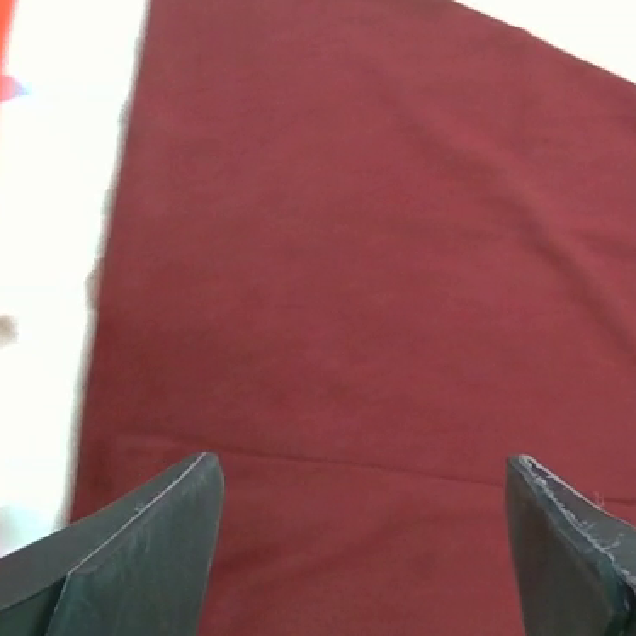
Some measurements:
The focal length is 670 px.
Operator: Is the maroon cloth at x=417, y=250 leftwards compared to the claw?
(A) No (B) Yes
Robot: A
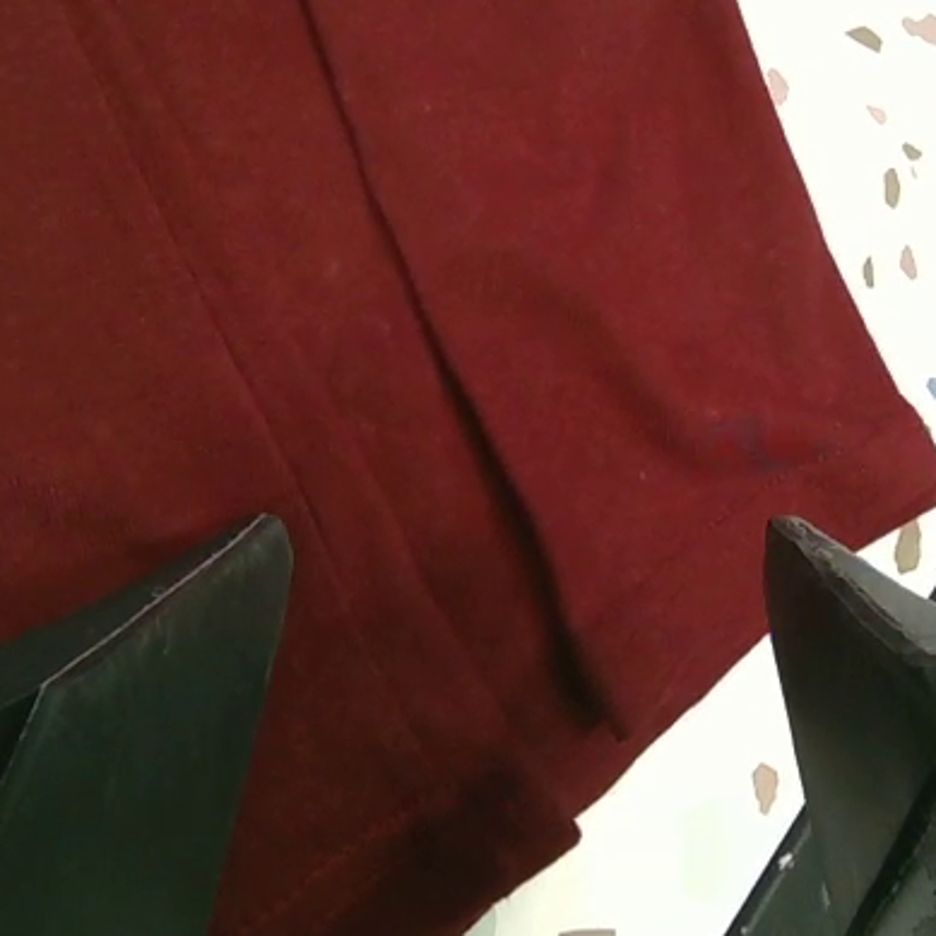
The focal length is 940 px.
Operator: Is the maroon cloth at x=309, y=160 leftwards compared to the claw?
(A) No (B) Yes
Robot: B
